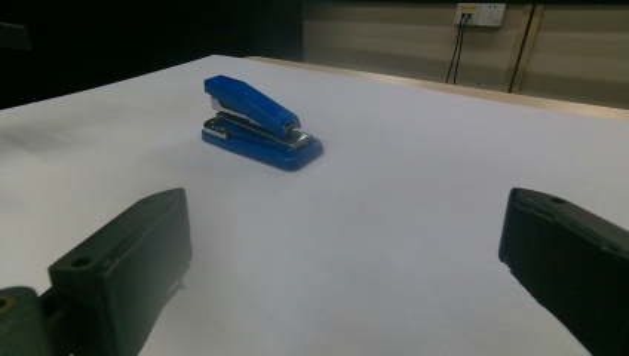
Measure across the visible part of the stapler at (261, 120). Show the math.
Actual size ≈ 5.6 cm
Edge pixels: (249, 156), (269, 98)
Size in pixels = √((269 − 249)² + (156 − 98)²) = 61 px
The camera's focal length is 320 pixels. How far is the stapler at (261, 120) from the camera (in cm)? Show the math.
Depth = focal length × actual size / size in pixels = 320 × 5.6 / 61 = 29.4 cm
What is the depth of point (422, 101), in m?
0.40
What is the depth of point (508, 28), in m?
1.27
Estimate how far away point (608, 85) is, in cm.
117.6
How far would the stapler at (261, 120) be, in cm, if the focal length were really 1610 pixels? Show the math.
Depth = focal length × actual size / size in pixels = 1610 × 5.6 / 61 = 147.8 cm
